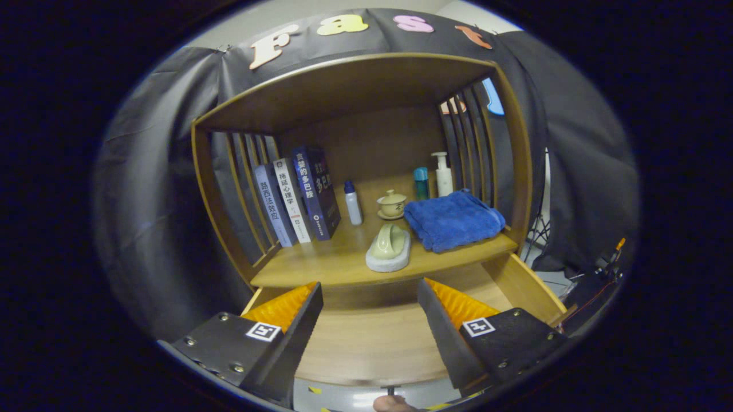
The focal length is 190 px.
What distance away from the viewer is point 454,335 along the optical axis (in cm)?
6.5

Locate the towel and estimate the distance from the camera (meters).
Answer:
[455, 221], 0.328 meters

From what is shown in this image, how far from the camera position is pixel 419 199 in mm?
514

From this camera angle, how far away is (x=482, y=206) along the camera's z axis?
0.354 metres

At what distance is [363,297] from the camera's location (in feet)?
1.282

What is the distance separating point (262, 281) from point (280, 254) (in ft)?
0.400

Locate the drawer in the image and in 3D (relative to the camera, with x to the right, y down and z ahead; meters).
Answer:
(371, 344), at (0.003, 0.272, 0.260)

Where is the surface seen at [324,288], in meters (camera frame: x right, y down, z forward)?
(-0.079, 0.148, 0.293)

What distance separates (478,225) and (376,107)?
457 millimetres

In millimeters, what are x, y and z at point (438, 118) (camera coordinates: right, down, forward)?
(221, -357, 507)

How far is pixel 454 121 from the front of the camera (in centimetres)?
41.6

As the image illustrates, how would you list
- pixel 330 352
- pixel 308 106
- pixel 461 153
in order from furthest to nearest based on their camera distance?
pixel 461 153, pixel 308 106, pixel 330 352

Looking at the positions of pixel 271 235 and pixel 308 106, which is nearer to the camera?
pixel 308 106

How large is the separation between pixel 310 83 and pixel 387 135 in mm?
342

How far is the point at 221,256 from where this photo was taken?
23.31 inches

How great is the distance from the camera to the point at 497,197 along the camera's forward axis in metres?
0.335

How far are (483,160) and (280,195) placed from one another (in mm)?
496

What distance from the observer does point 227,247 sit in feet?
0.869

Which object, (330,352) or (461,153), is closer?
(330,352)
